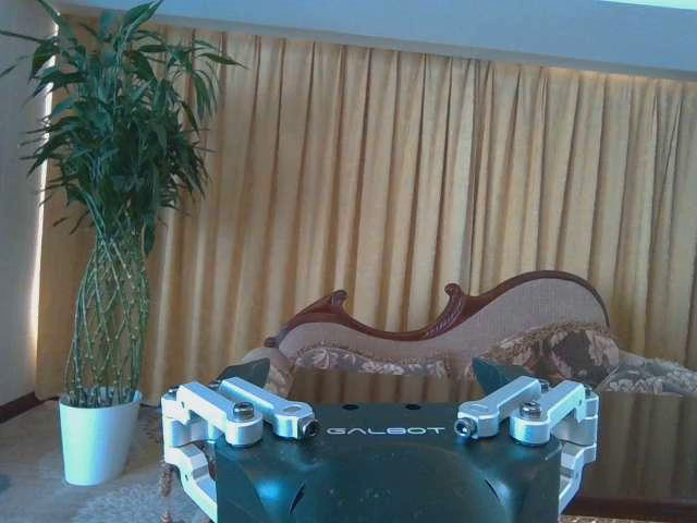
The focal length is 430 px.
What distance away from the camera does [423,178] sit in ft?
8.594

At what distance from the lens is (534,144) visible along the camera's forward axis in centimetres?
268.5

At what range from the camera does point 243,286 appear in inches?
102.99

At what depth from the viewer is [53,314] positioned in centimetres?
254.3

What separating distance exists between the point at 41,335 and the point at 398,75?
2656 mm

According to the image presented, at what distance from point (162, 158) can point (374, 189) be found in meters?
1.225

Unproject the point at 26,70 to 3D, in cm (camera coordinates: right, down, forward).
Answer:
(-175.5, -106.6, 231.2)

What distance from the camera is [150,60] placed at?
7.371ft

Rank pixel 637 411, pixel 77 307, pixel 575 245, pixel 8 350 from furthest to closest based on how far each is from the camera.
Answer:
pixel 575 245 → pixel 8 350 → pixel 77 307 → pixel 637 411

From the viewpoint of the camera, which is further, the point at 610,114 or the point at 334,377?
the point at 610,114

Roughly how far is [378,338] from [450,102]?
1532mm

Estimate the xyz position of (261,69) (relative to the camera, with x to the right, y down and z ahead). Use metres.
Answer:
(-0.533, -1.194, 2.580)

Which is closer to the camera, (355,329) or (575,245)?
(355,329)

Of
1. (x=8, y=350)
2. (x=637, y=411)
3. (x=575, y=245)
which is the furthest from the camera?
(x=575, y=245)

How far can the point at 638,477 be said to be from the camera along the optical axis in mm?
545

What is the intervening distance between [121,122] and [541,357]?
2.031m

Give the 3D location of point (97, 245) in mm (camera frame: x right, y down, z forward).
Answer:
(-1089, -91, 1836)

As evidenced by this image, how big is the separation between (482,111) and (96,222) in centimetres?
222.4

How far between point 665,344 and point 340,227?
222.0 centimetres

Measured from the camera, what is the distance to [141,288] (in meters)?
1.983

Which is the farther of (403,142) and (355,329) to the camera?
(403,142)

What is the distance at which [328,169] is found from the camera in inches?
102.88

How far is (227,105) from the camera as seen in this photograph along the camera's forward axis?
8.439 feet
